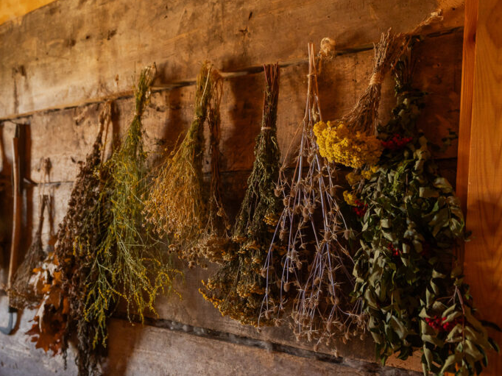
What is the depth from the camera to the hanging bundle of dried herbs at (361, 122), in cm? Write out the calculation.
Edge pixels: (431, 13), (361, 168)
Real size across the view ≈ 39.6 cm
Size in the image = √((431 − 361)² + (168 − 13)²) = 170 px
Focal length ≈ 430 px
Distance from the camera = focal length × real size / size in the image = 430 × 39.6 / 170 = 100.2 cm
